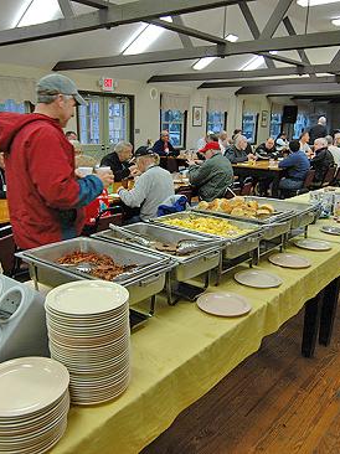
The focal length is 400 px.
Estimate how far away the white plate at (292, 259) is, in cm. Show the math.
Edge pixels: (268, 258), (311, 264)
True size ≈ 21.0 cm
Size in pixels = sqrt((311 - 268)^2 + (264 - 258)^2) = 43 px
Distance from the camera = focal length * true size / size in pixels = 400 * 21.0 / 43 = 195.3 cm
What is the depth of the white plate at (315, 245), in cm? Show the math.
Edge pixels: (294, 242), (331, 247)
True size ≈ 20.9 cm
Size in pixels = sqrt((331 - 294)^2 + (247 - 242)^2) = 37 px
Distance from the camera = focal length * true size / size in pixels = 400 * 20.9 / 37 = 225.9 cm
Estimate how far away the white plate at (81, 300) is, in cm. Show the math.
Edge pixels: (44, 302), (129, 295)
True size ≈ 20.4 cm
Size in pixels = sqrt((129 - 44)^2 + (302 - 295)^2) = 85 px
Distance from the camera = focal length * true size / size in pixels = 400 * 20.4 / 85 = 96.0 cm
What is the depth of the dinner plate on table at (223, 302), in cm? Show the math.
Edge pixels: (195, 302), (251, 306)
True size ≈ 20.3 cm
Size in pixels = sqrt((251 - 195)^2 + (306 - 302)^2) = 56 px
Distance from the camera = focal length * true size / size in pixels = 400 * 20.3 / 56 = 145.0 cm
